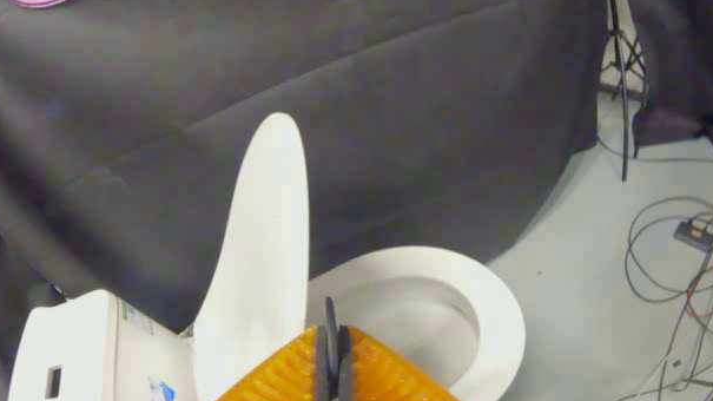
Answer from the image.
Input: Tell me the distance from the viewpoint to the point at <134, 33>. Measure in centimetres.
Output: That's 35.7 cm.
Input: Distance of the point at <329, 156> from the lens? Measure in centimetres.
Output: Maybe 53.8 cm.
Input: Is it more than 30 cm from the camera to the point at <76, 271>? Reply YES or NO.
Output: YES
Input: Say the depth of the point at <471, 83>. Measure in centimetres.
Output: Somewhere near 54.5 cm.
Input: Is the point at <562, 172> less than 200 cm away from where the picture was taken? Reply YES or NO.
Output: YES
